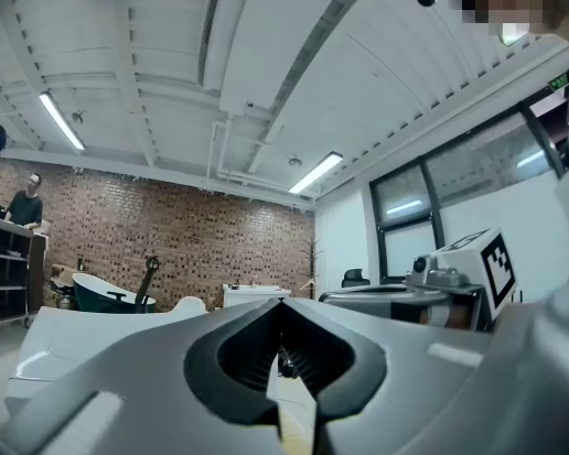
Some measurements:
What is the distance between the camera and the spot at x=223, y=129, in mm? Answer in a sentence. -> The camera is separated from the spot at x=223, y=129 by 1958 millimeters.
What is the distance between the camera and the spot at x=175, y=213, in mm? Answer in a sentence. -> The camera is separated from the spot at x=175, y=213 by 2497 millimeters.
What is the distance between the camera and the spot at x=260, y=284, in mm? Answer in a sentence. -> The camera is separated from the spot at x=260, y=284 by 2882 millimeters.
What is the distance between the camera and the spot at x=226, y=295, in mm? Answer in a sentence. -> The camera is separated from the spot at x=226, y=295 by 2313 millimeters.
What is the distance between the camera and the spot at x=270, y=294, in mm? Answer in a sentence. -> The camera is separated from the spot at x=270, y=294 by 2521 millimeters.
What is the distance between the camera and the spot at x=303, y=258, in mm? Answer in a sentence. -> The camera is separated from the spot at x=303, y=258 by 3371 millimeters.
